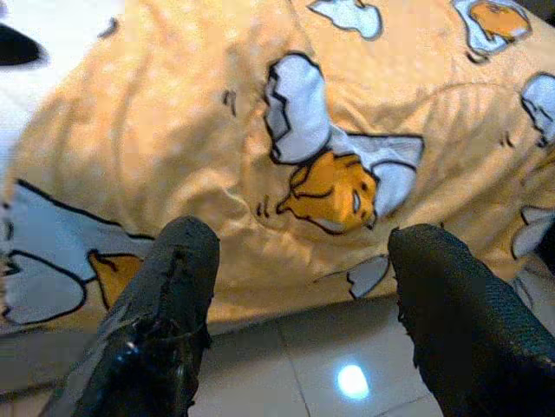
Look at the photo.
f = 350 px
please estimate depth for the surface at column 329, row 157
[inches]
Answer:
Around 15.3 inches.
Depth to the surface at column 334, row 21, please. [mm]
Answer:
Around 521 millimeters.
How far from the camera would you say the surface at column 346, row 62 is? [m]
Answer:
Around 0.464 meters.
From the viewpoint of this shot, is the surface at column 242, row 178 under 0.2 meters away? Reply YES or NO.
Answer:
NO.
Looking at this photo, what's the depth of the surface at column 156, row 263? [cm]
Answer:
Around 7.3 centimeters.
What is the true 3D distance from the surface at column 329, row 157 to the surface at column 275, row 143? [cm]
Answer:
Around 6.1 centimeters.
